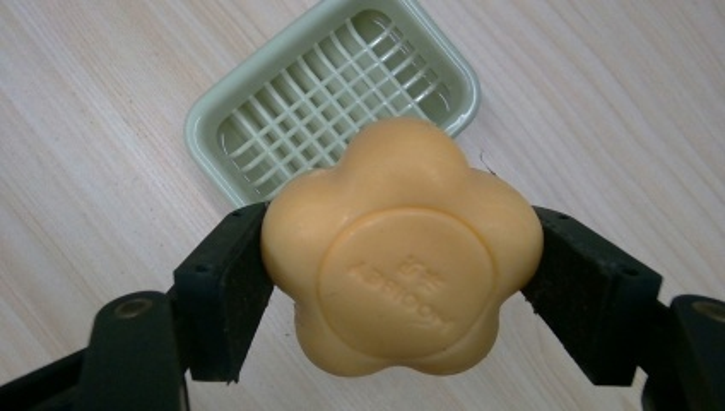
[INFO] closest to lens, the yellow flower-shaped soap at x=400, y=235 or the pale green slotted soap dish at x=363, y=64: yellow flower-shaped soap
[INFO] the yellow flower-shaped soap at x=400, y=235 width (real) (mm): 53
